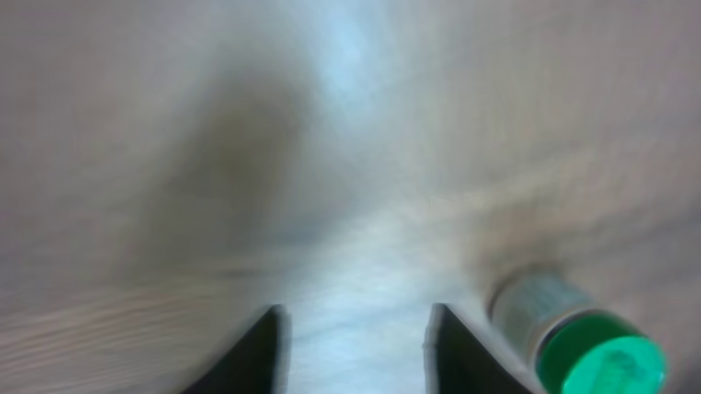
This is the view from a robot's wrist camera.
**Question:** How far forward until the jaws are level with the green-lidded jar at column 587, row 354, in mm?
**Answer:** The green-lidded jar at column 587, row 354 lies ahead of the gripper tips, along the gripper axis, by 75 mm.

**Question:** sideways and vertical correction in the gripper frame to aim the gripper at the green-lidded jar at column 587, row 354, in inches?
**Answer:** In the gripper frame, pointing the fingers straight at the green-lidded jar at column 587, row 354 calls for a shift of 5.5 in to the right and 4.0 in down.

